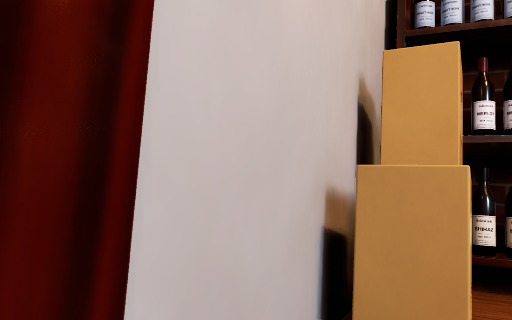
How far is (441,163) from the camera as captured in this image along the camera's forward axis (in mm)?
887

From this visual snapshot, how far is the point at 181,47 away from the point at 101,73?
11.4cm

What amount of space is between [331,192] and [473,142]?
31.78 inches

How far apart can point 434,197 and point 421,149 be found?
327 millimetres

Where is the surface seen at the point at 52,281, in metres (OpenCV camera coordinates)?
(-0.099, 0.059, 0.193)

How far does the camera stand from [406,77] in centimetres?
94.7

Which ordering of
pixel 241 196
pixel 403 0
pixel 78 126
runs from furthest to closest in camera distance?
pixel 403 0 → pixel 241 196 → pixel 78 126

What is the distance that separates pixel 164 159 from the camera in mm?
304

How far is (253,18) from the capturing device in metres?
0.449

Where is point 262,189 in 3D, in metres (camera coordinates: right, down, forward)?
(0.008, 0.035, 0.477)

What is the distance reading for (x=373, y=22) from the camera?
129.0 cm

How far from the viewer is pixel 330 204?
0.784 m

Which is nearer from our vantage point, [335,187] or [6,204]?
[6,204]

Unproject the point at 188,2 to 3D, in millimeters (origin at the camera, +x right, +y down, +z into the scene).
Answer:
(-56, -131, 332)

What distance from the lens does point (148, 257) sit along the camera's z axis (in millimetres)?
288

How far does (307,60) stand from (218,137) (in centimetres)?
31.6

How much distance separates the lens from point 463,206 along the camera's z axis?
59.1 centimetres

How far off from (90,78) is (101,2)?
4.4 centimetres

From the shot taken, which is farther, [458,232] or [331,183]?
[331,183]

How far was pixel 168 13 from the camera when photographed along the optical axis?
0.307 m

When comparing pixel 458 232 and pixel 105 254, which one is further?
pixel 458 232

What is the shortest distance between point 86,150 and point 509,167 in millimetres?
1710

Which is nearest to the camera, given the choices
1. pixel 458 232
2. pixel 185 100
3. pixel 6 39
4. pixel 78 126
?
pixel 6 39
